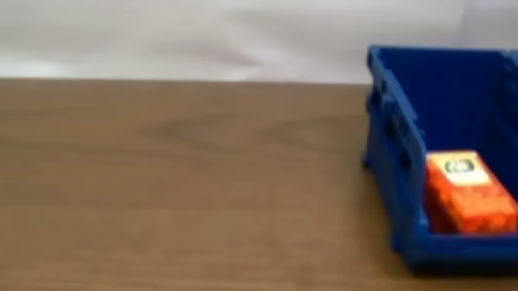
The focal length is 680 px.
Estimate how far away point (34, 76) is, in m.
0.601
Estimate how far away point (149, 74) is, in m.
0.598
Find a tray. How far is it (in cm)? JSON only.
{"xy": [495, 250], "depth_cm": 36.5}
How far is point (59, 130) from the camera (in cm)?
52.2
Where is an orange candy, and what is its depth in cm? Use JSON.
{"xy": [472, 191], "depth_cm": 37.8}
